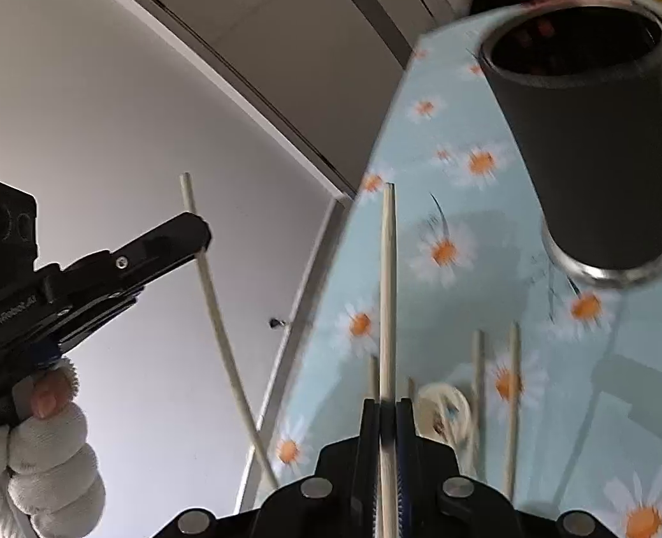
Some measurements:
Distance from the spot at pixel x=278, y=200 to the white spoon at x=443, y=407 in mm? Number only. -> 1581
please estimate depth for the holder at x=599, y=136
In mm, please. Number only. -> 137
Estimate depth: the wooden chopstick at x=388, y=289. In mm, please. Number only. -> 122
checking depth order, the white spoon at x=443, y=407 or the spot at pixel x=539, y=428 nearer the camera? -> spot at pixel x=539, y=428
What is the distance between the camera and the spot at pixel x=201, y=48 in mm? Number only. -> 1332
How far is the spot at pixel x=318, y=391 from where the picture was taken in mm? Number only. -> 340
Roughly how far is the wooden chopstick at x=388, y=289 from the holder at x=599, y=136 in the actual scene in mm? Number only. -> 121
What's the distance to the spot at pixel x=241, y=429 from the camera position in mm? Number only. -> 1499
